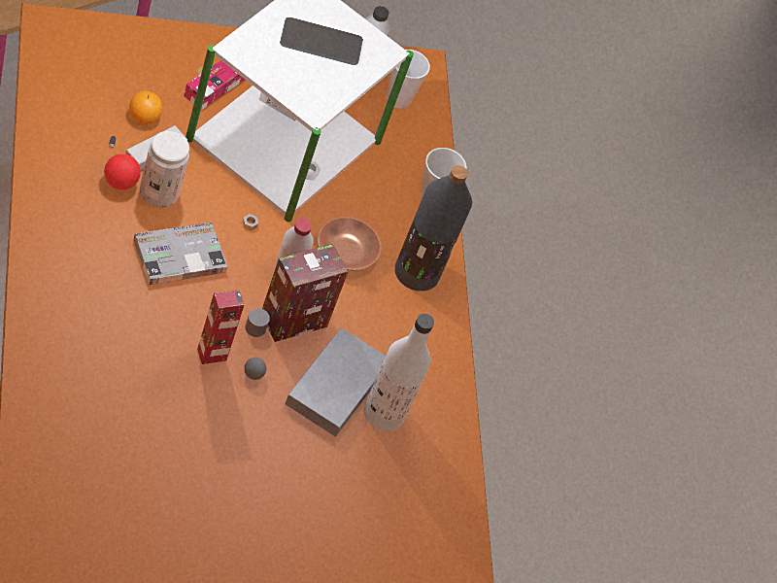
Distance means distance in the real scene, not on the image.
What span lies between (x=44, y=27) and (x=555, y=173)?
5.708 feet

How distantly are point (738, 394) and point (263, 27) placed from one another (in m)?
1.846

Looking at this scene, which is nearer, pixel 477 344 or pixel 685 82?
pixel 477 344

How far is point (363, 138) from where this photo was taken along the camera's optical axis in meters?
4.118

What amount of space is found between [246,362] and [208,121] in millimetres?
550

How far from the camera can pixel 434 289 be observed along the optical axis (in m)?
3.968

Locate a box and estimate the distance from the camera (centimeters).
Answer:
[220,326], 366.6 centimeters

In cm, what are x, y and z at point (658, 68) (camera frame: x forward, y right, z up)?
(573.7, 73.0, 60.2)

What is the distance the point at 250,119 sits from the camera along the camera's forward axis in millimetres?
4080

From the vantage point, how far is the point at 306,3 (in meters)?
3.933

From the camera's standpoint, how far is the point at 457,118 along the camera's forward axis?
5.472 m

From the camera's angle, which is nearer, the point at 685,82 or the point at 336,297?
the point at 336,297

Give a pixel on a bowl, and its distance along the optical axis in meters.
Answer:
[352, 241], 3.981 meters

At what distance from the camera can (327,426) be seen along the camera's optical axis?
3.725 metres

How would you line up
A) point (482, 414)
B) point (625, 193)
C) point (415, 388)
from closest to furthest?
point (415, 388), point (482, 414), point (625, 193)

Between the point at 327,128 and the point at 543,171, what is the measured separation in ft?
4.667

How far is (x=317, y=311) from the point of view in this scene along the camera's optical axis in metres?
3.792

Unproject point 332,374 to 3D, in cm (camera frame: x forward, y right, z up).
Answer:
(376.8, -9.9, -14.7)

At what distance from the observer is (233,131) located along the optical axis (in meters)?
4.053
